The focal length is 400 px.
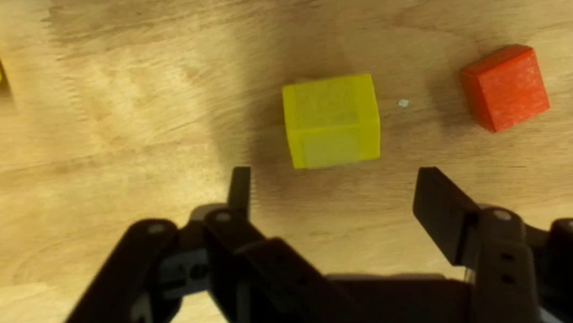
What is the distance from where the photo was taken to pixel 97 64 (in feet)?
0.65

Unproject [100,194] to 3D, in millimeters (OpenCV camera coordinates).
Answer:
(-108, 19, 226)

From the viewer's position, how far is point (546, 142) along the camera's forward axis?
220 mm

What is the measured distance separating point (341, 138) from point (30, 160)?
0.17 meters

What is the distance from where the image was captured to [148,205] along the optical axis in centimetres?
22.9

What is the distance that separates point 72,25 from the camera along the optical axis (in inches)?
7.48

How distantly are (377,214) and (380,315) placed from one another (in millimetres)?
157

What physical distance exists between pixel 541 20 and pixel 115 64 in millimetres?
211

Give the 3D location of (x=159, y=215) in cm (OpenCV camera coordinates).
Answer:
(-7.5, 3.2, 23.2)

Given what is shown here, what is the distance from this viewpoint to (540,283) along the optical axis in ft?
0.40

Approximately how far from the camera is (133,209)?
0.754ft

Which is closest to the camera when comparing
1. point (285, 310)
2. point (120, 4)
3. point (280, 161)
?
point (285, 310)

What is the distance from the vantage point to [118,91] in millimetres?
203

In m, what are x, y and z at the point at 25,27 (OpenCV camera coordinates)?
(-0.130, -0.067, 0.190)

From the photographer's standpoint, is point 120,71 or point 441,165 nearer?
point 120,71

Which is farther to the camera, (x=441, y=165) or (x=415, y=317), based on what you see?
(x=441, y=165)

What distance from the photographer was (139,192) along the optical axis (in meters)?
0.23

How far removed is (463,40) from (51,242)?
0.848 feet

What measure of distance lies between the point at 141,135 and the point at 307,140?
95 millimetres

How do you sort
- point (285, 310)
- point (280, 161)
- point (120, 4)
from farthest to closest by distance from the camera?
point (280, 161) > point (120, 4) > point (285, 310)

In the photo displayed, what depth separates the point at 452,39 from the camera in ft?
0.65

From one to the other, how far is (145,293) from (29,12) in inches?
6.71

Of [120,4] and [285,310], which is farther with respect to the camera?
[120,4]
